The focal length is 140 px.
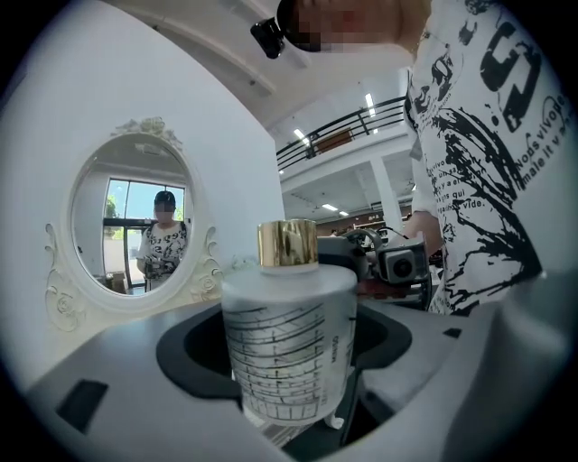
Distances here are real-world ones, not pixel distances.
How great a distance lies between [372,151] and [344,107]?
71.14 inches

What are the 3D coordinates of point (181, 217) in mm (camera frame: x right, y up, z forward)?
(-443, 53, 473)

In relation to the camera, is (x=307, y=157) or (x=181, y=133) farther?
(x=307, y=157)

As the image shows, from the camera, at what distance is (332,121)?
3.269 metres

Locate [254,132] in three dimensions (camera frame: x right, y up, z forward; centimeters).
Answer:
(-30.1, 82.6, 98.5)

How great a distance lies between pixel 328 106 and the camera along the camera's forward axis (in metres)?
3.074

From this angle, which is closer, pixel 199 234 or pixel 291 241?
pixel 291 241

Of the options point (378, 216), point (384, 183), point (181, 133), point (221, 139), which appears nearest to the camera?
point (181, 133)

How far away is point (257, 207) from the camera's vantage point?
0.847 metres

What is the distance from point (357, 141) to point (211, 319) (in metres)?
3.675

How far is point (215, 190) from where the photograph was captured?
58.9 centimetres

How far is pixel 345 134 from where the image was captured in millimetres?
3054

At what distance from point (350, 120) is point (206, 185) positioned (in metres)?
4.202

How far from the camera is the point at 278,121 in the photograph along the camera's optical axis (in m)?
3.652

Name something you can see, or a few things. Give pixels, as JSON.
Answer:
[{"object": "small frosted-glass bottle", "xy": [289, 343]}]

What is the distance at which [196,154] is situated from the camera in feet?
1.686

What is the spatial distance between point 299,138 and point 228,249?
14.823ft

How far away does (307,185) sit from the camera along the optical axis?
371.4 centimetres
